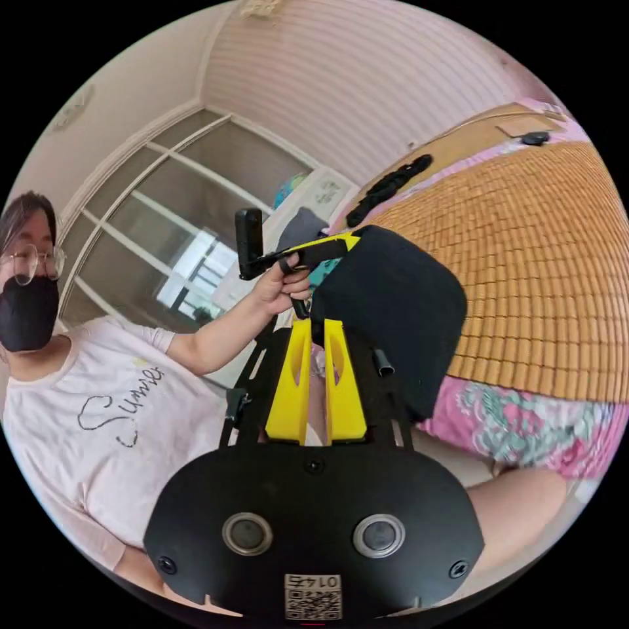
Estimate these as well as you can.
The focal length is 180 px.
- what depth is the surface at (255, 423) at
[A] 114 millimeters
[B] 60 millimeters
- [B] 60 millimeters
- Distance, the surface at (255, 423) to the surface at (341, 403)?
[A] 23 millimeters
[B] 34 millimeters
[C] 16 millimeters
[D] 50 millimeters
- [B] 34 millimeters
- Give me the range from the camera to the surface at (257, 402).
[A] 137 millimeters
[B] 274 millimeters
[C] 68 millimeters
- [C] 68 millimeters
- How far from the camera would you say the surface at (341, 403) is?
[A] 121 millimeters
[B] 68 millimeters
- [B] 68 millimeters
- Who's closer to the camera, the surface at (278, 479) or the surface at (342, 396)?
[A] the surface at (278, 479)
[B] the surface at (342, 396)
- [A] the surface at (278, 479)
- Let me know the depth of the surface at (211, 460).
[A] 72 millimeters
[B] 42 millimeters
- [B] 42 millimeters
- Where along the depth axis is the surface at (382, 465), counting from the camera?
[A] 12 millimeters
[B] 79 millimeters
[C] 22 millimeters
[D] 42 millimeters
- [D] 42 millimeters
